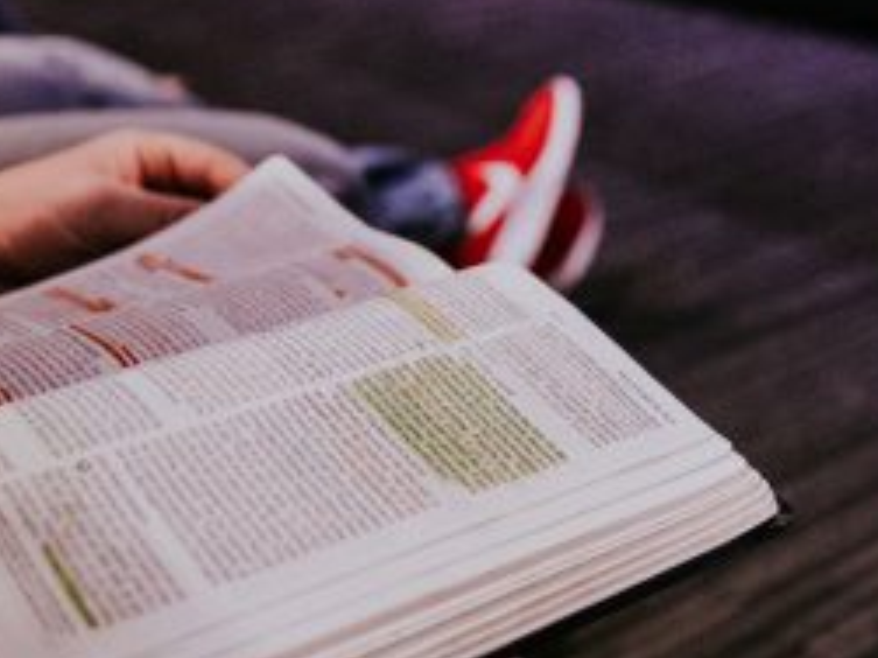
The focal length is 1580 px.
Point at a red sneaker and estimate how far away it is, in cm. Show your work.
Position in the image: (519, 176)
Edge pixels: (473, 264), (568, 78)
Size in pixels = √((568 - 473)² + (264 - 78)²) = 209 px
Actual size ≈ 10.9 cm
Depth = focal length · actual size / size in pixels = 1580 · 10.9 / 209 = 82.4 cm
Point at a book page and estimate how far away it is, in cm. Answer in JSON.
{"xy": [278, 477], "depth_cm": 41.2}
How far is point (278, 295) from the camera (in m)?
0.512
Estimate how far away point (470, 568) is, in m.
0.388
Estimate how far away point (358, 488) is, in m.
0.410
